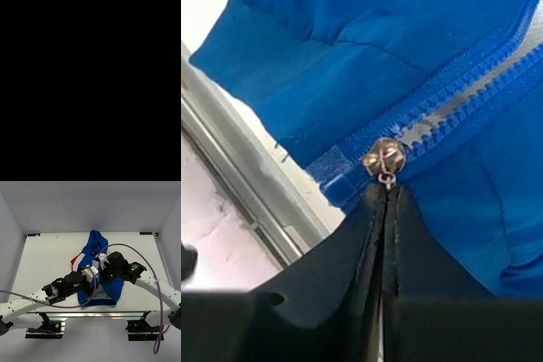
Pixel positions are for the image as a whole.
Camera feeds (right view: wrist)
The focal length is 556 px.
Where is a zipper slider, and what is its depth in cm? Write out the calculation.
Pixel: (382, 157)
Endpoints: (372, 147), (400, 171)
Apparent size = sqrt((400 - 372)^2 + (171 - 147)^2) = 37 px
Physical size ≈ 1.0 cm
Depth = focal length * physical size / apparent size = 556 * 1.0 / 37 = 15.0 cm
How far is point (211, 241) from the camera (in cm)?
37.4
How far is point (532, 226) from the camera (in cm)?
27.8
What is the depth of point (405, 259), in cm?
9.2
